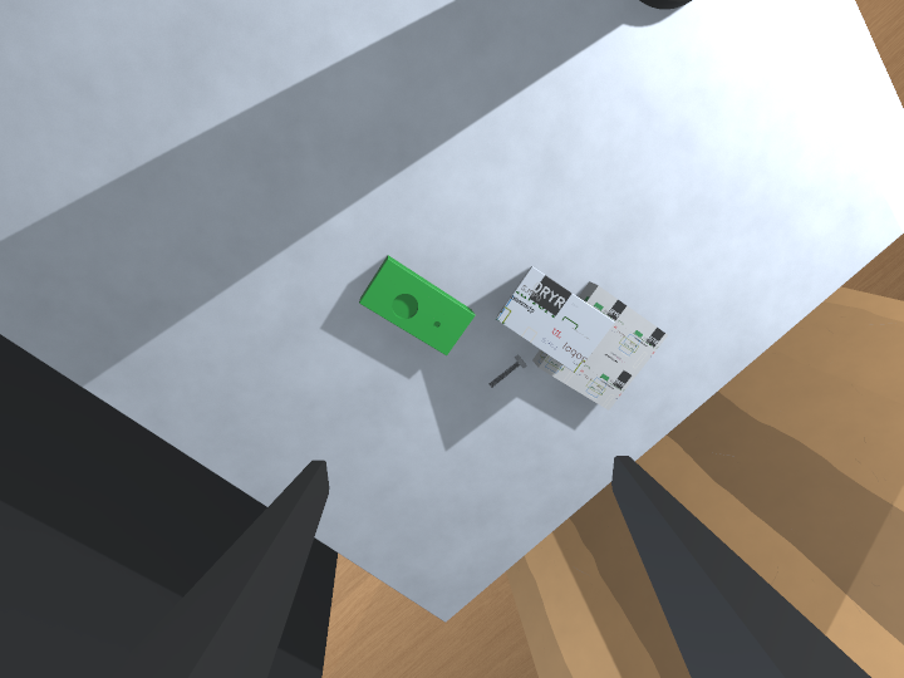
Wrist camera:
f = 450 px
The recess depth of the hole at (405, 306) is 0.5 cm.
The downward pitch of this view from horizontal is 70 degrees.
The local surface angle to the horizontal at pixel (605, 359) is 0 degrees.
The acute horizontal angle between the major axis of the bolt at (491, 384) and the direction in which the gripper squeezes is 38 degrees.
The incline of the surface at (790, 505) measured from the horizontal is 90 degrees.
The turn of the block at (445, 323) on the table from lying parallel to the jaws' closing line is 36 degrees.
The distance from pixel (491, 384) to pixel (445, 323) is 8.4 cm.
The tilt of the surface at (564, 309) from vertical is 71 degrees.
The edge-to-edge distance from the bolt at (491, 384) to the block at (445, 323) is 5.6 cm.
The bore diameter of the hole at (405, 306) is 2.3 cm.
